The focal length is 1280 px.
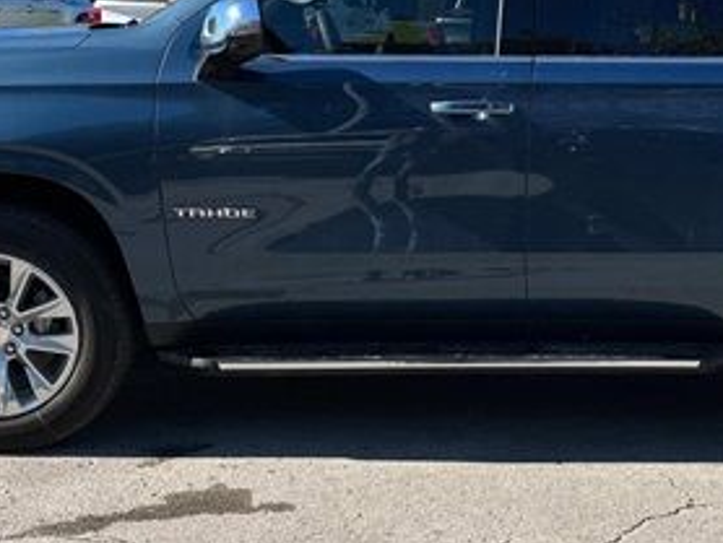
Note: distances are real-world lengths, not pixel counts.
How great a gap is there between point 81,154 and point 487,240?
1377mm

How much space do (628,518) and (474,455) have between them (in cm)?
73

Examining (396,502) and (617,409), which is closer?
(396,502)

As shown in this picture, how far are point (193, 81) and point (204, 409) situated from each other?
143 cm

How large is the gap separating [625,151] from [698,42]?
18.5 inches

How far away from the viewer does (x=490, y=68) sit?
4313mm

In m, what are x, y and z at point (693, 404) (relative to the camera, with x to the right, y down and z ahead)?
(1.36, 0.55, 5.18)

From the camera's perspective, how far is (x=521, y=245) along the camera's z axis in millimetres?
4383

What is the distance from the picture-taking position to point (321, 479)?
4393mm

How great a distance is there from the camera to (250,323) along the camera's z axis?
455 cm

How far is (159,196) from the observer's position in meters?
4.38

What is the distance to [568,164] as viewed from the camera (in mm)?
4311

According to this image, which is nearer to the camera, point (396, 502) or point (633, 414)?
point (396, 502)

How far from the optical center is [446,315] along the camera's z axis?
4521 mm

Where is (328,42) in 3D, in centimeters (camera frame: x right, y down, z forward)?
(-11, -78, 438)

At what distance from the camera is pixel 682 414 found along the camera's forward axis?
504 centimetres

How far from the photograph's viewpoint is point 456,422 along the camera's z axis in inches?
195

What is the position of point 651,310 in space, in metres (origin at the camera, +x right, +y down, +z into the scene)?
(1.03, 0.14, 4.48)

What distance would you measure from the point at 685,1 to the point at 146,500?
2.47 metres

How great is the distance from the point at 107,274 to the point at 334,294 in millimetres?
772
